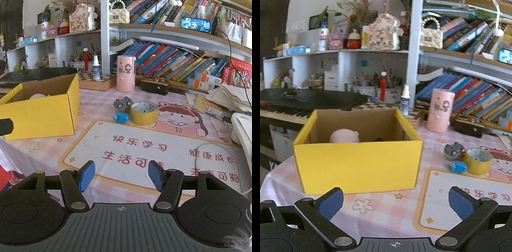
farther of the yellow cardboard box @ (357, 165) and the keyboard @ (300, 103) ... keyboard
the spot at pixel (310, 248) vs the pink plush toy @ (345, 136) closest ... spot at pixel (310, 248)
point-to-point distance the yellow cardboard box @ (357, 165)–the grey toy car @ (453, 150) (inches) ... 11.1
